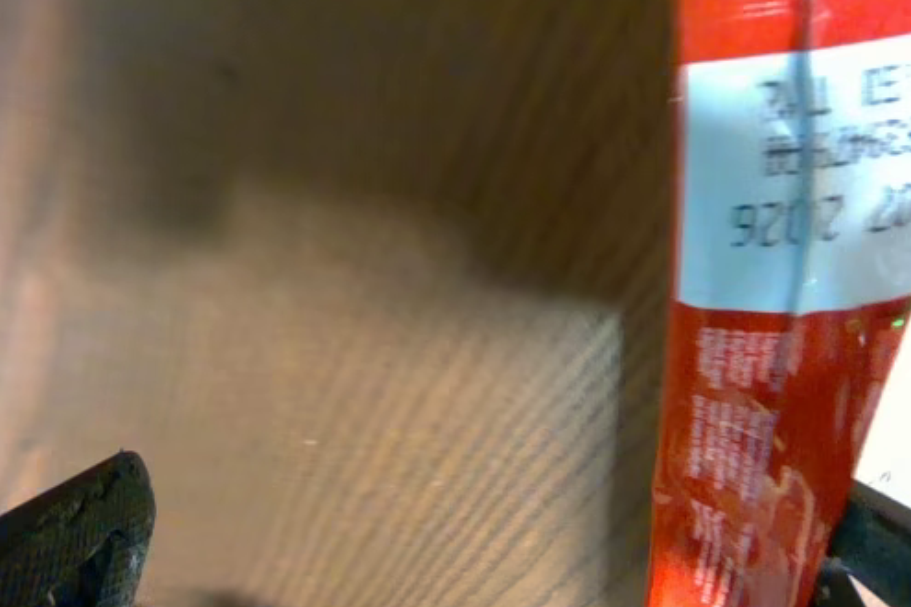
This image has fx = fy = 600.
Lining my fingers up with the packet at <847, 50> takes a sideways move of 1.7in right.
